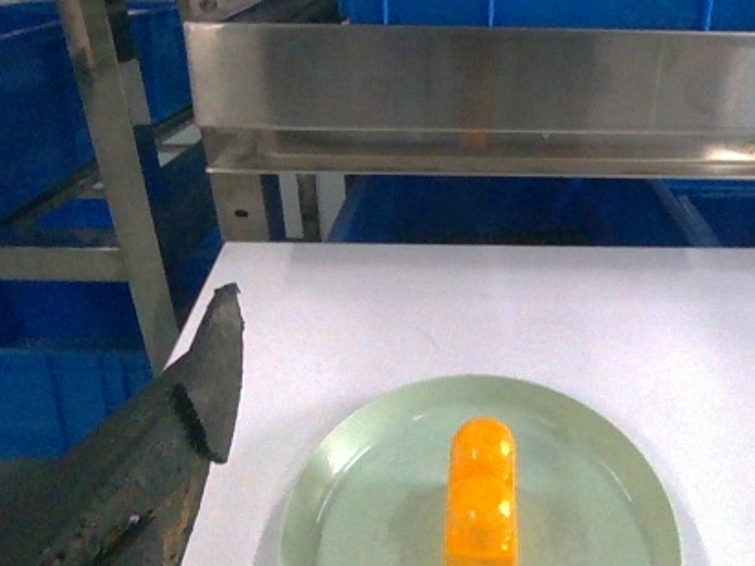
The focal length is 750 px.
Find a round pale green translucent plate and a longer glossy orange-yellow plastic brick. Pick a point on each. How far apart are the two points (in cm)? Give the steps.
Round pale green translucent plate: at (366, 506), depth ≈ 36.9 cm
Longer glossy orange-yellow plastic brick: at (480, 500), depth ≈ 31.3 cm
Gap in the image plane ≈ 6.1 cm
Depth gap = 36.9 − 31.3 = 5.6 cm
Distance = √(gap in the image plane² + depth gap²) = √(6.1² + 5.6²) = 8.3 cm
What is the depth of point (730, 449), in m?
0.410
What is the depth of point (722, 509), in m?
0.377
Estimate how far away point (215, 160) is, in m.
0.523
